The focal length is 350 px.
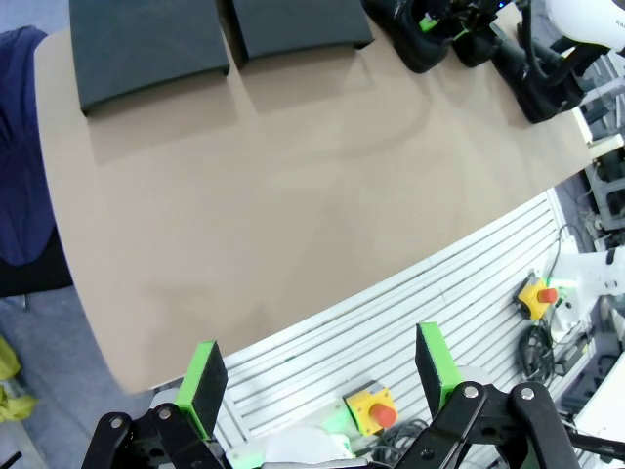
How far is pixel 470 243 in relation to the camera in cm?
75.5

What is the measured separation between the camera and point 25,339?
1052 mm

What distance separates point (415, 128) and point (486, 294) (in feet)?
1.41

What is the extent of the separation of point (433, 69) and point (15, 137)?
108.0 centimetres

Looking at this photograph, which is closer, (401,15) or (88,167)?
(88,167)

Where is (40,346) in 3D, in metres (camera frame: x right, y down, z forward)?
(-1.085, 0.421, 1.069)

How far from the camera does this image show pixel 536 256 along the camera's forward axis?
32.22 inches

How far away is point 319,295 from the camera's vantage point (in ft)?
1.64

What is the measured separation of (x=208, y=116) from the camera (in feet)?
1.58

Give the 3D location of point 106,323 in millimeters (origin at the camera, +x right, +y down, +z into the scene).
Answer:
(-275, 111, 409)

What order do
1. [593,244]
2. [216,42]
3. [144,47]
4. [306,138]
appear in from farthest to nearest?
1. [593,244]
2. [306,138]
3. [216,42]
4. [144,47]

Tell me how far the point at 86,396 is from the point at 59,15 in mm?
1800

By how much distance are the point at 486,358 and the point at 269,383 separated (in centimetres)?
50.7

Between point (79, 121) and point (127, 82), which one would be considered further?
point (79, 121)

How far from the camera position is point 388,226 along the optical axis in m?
0.54

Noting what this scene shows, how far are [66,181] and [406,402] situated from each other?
0.73 metres

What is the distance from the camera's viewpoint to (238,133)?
49.1cm

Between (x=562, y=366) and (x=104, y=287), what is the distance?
1070 millimetres

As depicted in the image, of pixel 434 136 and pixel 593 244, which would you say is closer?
pixel 434 136

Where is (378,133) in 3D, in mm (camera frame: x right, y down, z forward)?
(107, -175, 558)

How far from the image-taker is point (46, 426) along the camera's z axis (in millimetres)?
1015

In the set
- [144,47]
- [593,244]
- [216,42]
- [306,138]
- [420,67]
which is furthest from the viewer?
[593,244]

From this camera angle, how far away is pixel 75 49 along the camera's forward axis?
0.35 m
